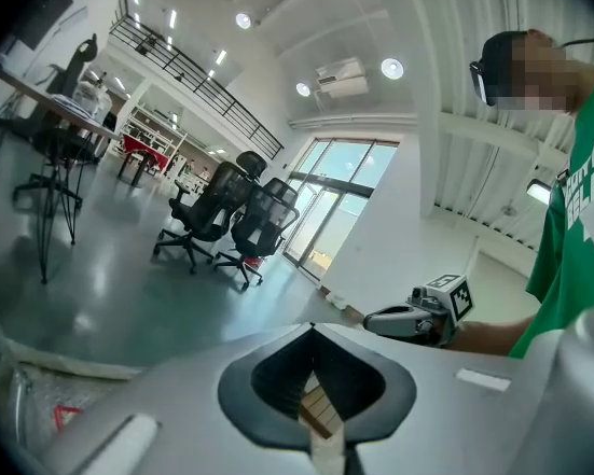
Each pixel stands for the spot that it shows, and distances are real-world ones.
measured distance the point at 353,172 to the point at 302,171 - 2.09 meters
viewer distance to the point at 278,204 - 1.50 meters
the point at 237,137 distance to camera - 5.12 meters
